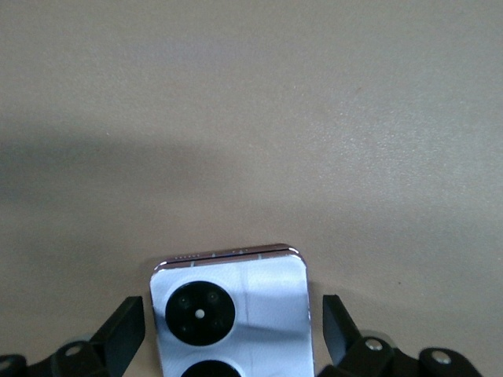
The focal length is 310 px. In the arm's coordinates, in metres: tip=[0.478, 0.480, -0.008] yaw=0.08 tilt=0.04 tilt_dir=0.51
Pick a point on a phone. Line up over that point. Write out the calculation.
Phone: at (233, 314)
Going straight down, the gripper lands at: (233, 300)
Offset right in the picture ≈ 0.001 m
Offset up in the picture ≈ 0.004 m
Picture right, in the arm's axes = (cos(yaw), sin(yaw)) = (cos(0.08), sin(0.08)) = (0.997, 0.080)
Picture up, in the arm's axes = (-sin(yaw), cos(yaw)) = (-0.080, 0.997)
Move = offset right * picture right + offset up * picture up = 0.001 * (0.997, 0.080) + 0.004 * (-0.080, 0.997) = (0.001, 0.004) m
Target = tip + move = (0.478, 0.480) + (0.001, 0.004) = (0.479, 0.484) m
Length of the move = sqrt(0.001^2 + 0.004^2) = 0.004 m
Already lined up (within 0.02 m)? 0.004 < 0.02, so yes
